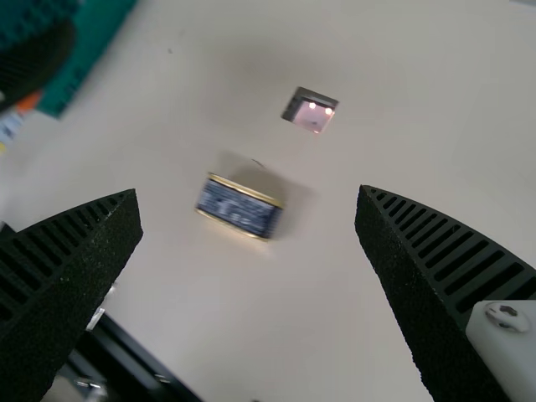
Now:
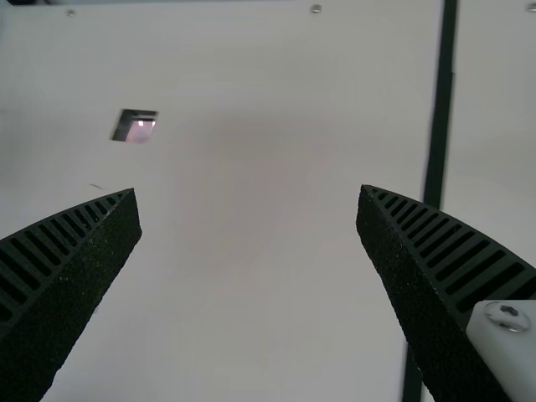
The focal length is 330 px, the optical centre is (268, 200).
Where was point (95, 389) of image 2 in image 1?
[232, 361]
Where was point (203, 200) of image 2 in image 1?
hidden
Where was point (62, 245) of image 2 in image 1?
on the gripper
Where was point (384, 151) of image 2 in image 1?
out of view
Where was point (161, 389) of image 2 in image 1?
[296, 387]
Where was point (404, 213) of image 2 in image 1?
on the gripper
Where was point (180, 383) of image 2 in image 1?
[316, 389]
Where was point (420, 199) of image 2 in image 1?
out of view
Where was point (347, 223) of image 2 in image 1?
out of view
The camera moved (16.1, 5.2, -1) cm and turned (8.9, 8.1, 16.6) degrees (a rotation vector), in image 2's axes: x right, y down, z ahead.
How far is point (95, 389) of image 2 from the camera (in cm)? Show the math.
Same point in image 1: (232, 361)
Lens distortion: small
With the camera's turn undone = (232, 361) rotated by (-8.9, -8.1, -16.6) degrees = (240, 444)
Disparity in x = 240 - 95 = 145 px
Pixels from centre = 240 - 268 = -28 px
Depth = (focal length × move right - pixels from centre × move ahead) / disparity = (330 × 16.1 - (-28) × (-1)) / 145 = (5313 - 28) / 145 = 5285 / 145 = 36.4 cm
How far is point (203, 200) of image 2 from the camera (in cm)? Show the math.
Same point in image 1: hidden, so can't triangulate
Estimated depth ≈ 39.6 cm
